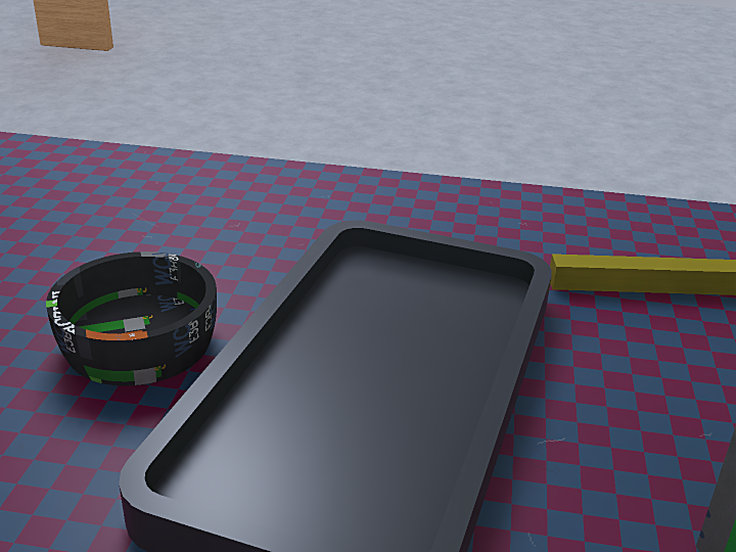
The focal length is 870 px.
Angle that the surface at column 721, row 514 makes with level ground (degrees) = 90
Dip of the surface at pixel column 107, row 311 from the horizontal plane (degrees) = 0
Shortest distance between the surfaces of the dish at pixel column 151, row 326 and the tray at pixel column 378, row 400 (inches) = 0.4
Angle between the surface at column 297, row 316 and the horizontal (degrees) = 0
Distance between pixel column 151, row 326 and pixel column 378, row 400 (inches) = 3.2
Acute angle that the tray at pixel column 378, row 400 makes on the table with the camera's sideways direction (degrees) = 71
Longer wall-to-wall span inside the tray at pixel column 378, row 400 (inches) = 5.8
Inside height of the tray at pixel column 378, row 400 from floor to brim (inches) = 0.3
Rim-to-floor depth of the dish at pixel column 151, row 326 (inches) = 0.6
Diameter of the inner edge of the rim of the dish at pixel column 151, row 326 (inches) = 1.8
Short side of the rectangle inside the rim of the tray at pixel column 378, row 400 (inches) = 2.9
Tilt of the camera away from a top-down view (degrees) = 59
